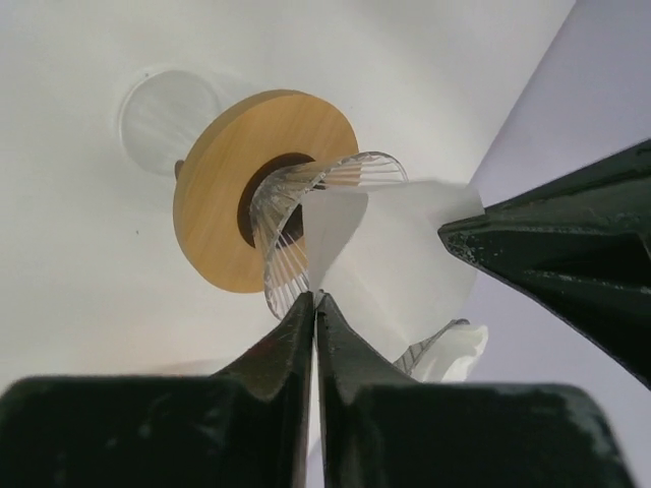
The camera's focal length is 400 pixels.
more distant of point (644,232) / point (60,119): point (60,119)
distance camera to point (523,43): 597 mm
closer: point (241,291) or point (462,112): point (241,291)
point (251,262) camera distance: 231 mm
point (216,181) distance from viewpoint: 189 mm
